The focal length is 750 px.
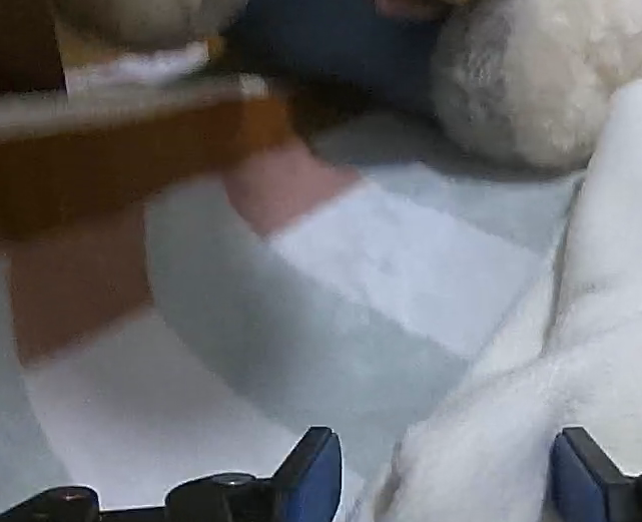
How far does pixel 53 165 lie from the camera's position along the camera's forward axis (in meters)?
0.226

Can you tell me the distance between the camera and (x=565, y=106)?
33.4cm

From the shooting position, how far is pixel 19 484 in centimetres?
18.8

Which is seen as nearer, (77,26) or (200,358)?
(200,358)

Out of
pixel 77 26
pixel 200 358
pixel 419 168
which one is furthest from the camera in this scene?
pixel 419 168

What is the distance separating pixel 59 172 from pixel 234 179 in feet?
0.373

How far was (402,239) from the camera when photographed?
31.1 centimetres

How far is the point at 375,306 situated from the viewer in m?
0.279

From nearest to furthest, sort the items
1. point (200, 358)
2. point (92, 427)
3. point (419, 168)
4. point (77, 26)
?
1. point (92, 427)
2. point (200, 358)
3. point (77, 26)
4. point (419, 168)

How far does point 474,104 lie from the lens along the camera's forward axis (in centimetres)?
34.4

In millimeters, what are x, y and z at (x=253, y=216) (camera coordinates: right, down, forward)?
(-29, -19, 320)

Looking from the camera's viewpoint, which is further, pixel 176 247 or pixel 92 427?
pixel 176 247

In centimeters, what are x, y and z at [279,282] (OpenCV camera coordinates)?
(-1.6, 0.8, 28.8)

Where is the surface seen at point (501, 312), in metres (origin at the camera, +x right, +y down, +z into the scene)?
(0.067, 0.019, 0.275)

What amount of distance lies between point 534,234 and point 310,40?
149 mm

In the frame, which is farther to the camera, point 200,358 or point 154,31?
point 154,31

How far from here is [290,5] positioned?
351mm

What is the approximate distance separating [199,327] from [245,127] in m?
0.120

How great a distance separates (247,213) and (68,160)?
10.3 centimetres

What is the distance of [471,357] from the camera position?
0.256 m

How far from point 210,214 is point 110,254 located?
6.4 centimetres

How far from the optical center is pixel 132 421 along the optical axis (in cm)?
22.0

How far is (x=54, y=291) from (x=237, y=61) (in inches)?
7.82
